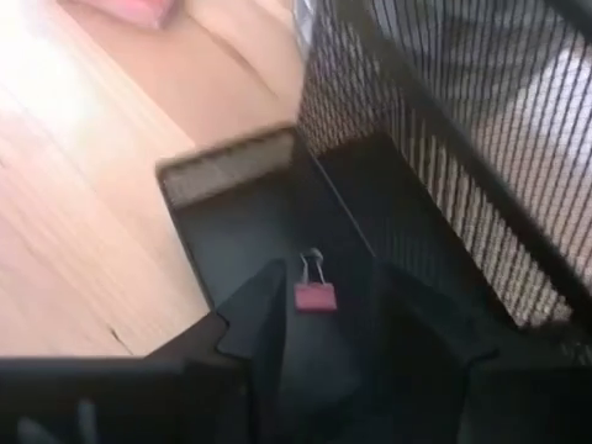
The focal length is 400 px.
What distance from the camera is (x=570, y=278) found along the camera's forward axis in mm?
68

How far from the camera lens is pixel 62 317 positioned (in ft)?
0.476

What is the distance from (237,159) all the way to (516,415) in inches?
4.76

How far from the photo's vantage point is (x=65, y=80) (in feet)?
0.611

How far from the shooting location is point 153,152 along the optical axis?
17.7 centimetres

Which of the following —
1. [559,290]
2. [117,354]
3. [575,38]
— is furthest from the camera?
[117,354]

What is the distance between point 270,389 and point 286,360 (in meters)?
0.068

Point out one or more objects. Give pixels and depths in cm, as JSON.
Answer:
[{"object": "small pink binder clip", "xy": [313, 294], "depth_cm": 16.0}]

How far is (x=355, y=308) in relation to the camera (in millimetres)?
160

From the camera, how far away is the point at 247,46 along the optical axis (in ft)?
0.689

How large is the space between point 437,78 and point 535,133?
0.095 m

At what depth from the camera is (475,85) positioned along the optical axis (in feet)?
0.541

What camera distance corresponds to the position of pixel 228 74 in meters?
0.201

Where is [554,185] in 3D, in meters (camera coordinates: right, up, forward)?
(0.130, 0.018, 0.202)

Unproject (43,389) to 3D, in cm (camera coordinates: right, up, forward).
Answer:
(-2.2, -1.4, 3.4)

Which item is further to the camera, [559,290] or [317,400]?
[317,400]

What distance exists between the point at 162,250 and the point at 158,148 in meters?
0.049

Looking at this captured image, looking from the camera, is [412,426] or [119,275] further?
[119,275]
